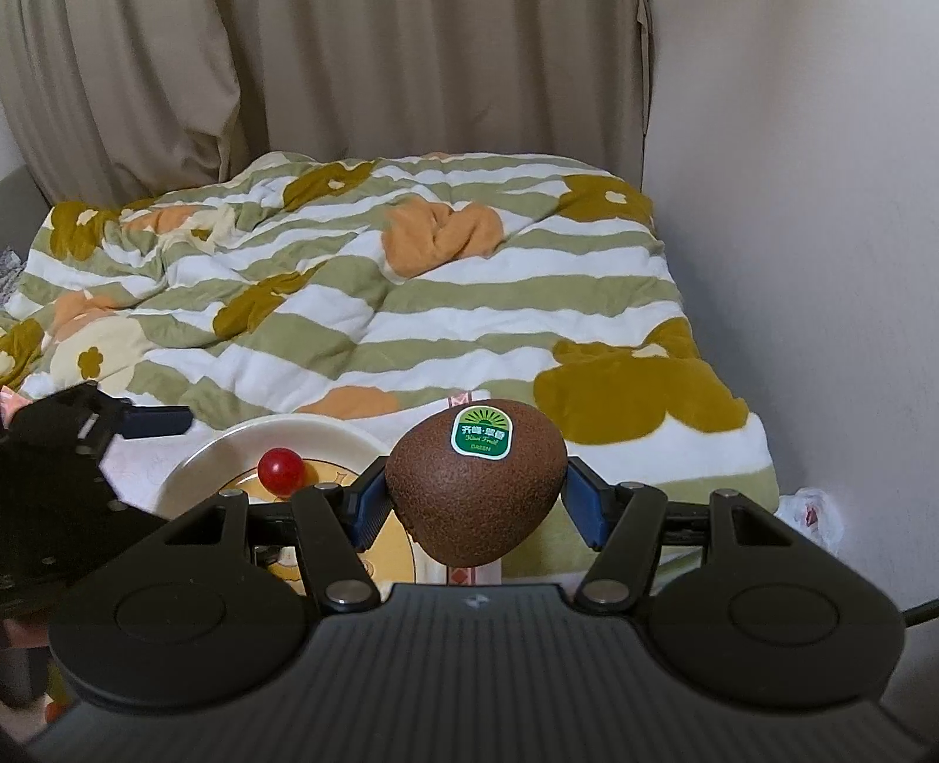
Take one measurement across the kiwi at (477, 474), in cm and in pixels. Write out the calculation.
Real size ~ 4.6 cm
Edges: (434, 414), (524, 539)
Apparent size = sqrt((524 - 434)**2 + (539 - 414)**2) = 154 px
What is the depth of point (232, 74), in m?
0.847
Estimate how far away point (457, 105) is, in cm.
108.8
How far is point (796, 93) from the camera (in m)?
0.417
